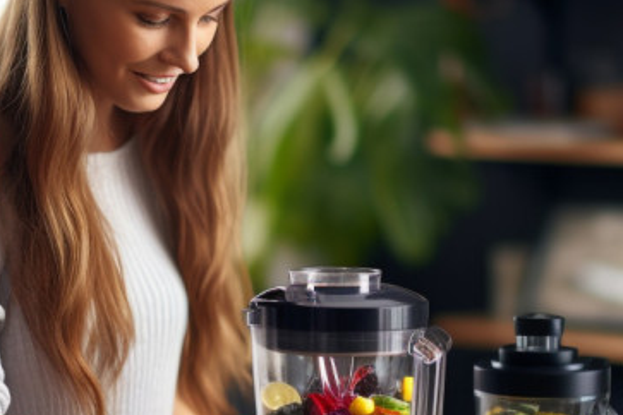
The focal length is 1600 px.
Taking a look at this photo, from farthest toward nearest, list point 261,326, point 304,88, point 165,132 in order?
point 304,88 → point 165,132 → point 261,326

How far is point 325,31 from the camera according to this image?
4.64m

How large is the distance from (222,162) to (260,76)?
7.69 ft

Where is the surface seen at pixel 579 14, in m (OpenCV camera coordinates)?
(0.69, -0.50, 4.25)

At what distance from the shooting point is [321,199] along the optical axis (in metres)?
4.11

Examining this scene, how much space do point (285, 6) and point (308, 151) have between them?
0.45 m

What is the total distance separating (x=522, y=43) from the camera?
4.33m

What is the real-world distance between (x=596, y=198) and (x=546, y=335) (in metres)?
2.71

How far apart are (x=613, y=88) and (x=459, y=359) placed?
789 mm

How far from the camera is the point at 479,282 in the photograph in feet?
14.8

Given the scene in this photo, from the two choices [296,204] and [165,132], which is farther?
[296,204]

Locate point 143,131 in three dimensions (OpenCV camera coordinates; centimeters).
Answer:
(-20, -9, 194)

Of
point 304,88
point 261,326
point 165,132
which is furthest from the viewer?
point 304,88

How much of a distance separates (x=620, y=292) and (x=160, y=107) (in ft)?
7.53

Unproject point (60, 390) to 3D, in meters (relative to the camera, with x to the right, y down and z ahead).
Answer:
(-0.28, 0.20, 1.76)

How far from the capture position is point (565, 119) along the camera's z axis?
4139 mm

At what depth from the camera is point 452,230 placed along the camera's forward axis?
14.9 feet

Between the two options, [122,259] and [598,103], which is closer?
[122,259]

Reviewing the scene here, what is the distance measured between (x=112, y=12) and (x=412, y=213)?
2.46 metres

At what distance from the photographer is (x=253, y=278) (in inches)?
161

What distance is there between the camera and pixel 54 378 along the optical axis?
1.75 metres

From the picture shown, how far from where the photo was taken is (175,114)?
194cm
